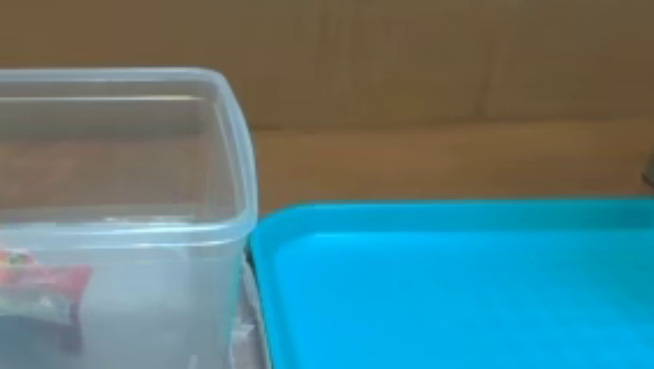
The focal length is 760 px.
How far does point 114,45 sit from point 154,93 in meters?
0.17

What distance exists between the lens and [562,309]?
43.3cm

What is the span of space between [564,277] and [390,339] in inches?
4.94

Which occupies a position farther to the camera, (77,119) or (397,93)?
(397,93)

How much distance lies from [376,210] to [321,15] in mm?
189

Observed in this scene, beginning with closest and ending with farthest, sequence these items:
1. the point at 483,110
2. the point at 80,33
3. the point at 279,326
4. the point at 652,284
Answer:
the point at 279,326 < the point at 652,284 < the point at 80,33 < the point at 483,110

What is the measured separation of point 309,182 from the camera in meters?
0.55

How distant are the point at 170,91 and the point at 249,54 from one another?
0.19m

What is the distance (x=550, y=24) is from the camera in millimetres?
660

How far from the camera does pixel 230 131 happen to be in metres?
0.36

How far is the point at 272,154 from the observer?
59.1 cm

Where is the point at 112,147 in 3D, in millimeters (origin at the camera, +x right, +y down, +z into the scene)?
(-128, -23, 437)

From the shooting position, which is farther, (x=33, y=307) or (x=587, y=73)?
(x=587, y=73)

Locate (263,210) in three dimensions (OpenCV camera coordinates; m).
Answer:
(-0.044, 0.017, 0.508)

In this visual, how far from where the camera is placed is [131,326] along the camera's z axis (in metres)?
0.29

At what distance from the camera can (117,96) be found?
16.57 inches

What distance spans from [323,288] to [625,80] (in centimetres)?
39.7

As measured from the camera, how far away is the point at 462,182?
572 millimetres

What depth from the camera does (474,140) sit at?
2.115ft

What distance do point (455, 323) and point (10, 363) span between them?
0.757 ft

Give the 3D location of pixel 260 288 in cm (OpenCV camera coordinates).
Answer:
(-3.6, 5.6, 40.0)

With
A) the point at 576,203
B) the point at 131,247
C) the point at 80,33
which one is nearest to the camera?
the point at 131,247

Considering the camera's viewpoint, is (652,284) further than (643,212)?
No
